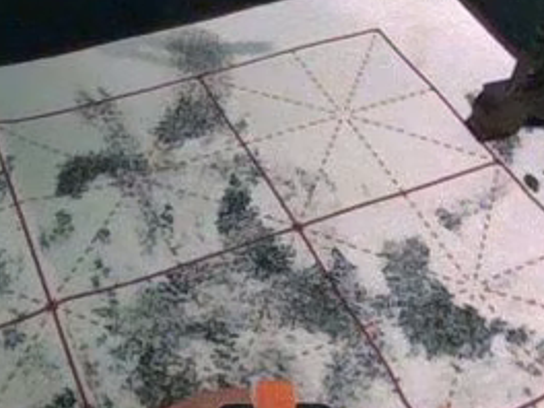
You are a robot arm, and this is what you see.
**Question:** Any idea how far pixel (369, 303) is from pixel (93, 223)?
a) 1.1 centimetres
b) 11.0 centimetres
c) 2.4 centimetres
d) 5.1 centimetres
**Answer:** b

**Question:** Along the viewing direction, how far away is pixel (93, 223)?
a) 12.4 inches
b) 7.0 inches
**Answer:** a

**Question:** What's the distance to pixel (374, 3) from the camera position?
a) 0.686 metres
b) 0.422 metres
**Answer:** b

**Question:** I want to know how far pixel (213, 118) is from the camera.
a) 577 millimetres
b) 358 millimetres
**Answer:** b

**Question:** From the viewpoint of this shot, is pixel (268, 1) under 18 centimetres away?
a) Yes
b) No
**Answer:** b

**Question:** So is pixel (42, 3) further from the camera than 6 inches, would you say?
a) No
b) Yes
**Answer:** b

